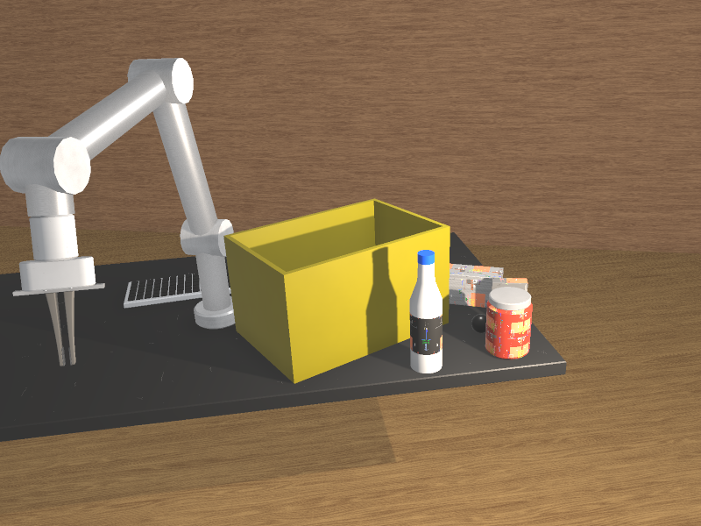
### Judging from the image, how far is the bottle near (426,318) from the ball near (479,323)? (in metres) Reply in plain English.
Taking depth into account, the bottle near (426,318) and the ball near (479,323) are 0.20 meters apart.

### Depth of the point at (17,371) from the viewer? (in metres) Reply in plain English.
Measured from the camera, the point at (17,371) is 1.26 meters away.

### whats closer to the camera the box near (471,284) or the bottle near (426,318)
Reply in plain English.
The box near (471,284) and the bottle near (426,318) differ in depth, and the closer of them is the bottle.

